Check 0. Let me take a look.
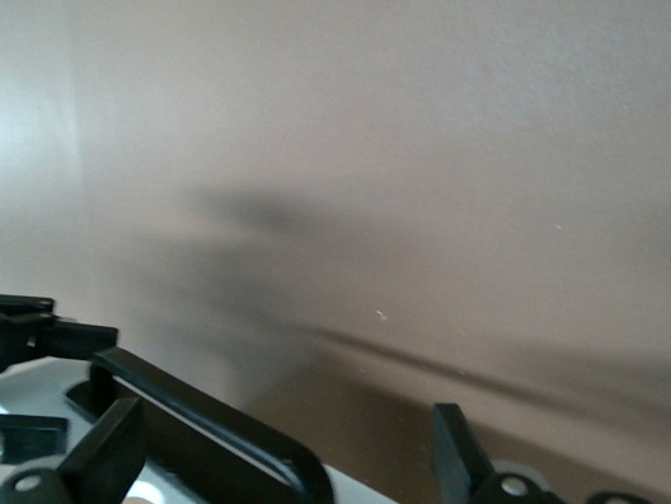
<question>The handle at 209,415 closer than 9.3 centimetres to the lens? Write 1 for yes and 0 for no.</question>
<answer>0</answer>
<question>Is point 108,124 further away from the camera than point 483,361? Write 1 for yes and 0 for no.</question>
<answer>1</answer>
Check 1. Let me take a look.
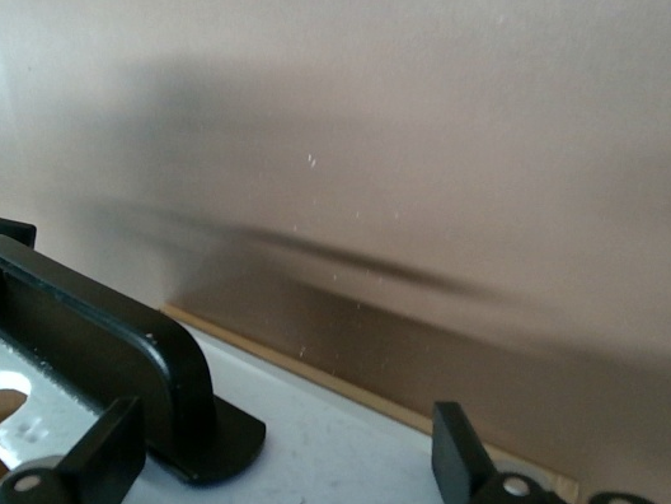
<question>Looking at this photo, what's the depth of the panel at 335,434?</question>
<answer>About 17.1 centimetres.</answer>
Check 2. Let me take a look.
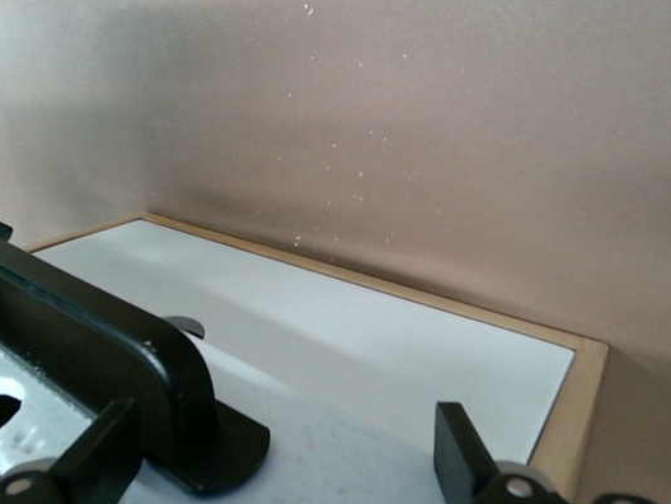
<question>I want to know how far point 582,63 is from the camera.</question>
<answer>About 19.1 centimetres.</answer>
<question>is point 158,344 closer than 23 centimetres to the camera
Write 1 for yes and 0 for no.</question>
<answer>1</answer>
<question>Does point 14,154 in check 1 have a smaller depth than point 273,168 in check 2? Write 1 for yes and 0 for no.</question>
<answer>0</answer>
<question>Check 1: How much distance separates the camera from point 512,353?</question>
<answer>About 24.7 centimetres.</answer>
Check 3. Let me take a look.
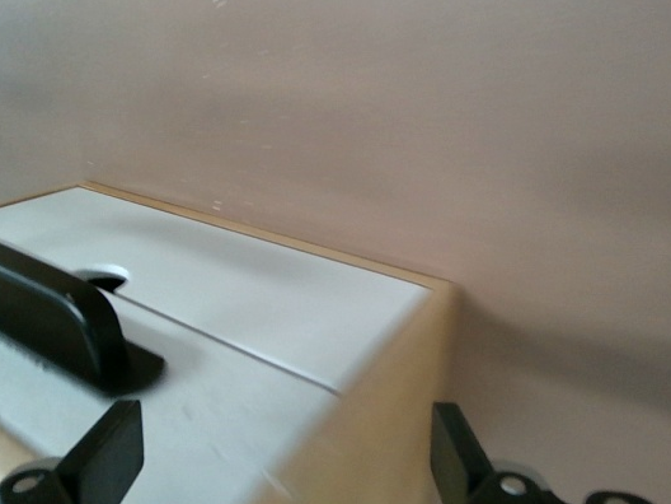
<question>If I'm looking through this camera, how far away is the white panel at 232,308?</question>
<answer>About 24.1 centimetres.</answer>
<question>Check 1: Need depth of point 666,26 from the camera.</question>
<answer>About 17.1 centimetres.</answer>
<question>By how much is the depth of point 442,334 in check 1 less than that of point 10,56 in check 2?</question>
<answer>18.1 centimetres.</answer>
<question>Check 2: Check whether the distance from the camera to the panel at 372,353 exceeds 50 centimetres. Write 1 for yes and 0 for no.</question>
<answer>0</answer>
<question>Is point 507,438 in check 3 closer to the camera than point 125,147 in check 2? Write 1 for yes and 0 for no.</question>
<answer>1</answer>
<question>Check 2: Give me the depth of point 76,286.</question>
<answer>About 17.0 centimetres.</answer>
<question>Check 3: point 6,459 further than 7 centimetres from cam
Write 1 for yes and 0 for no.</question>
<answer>1</answer>
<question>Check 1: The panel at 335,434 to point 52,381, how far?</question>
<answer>About 11.2 centimetres.</answer>
